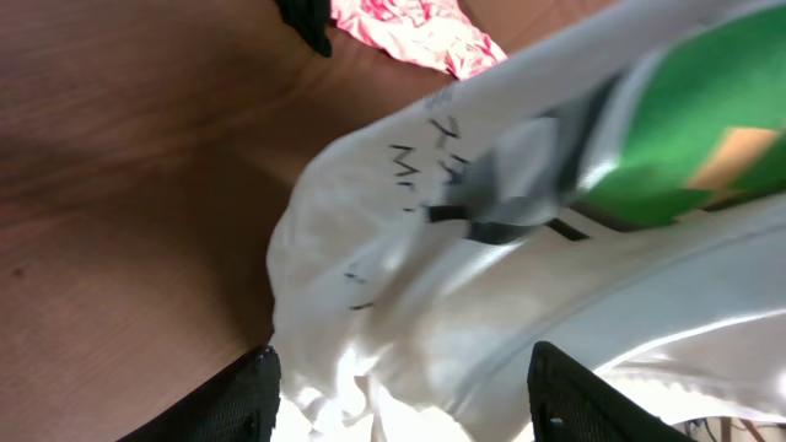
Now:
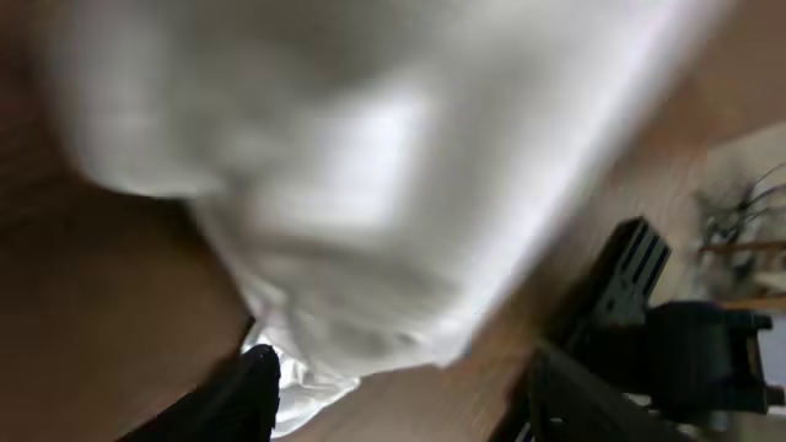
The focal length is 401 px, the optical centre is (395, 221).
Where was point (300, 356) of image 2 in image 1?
hidden
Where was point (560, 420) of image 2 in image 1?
on the gripper
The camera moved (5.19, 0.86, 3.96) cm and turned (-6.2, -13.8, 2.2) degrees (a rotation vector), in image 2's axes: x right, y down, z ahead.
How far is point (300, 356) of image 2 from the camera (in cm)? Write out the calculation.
Match in image 1: hidden, so can't triangulate
Depth by eye ≈ 31.2 cm
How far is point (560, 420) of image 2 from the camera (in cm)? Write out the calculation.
Match in image 1: it moves with the camera, so can't triangulate
Depth by eye ≈ 8.0 cm
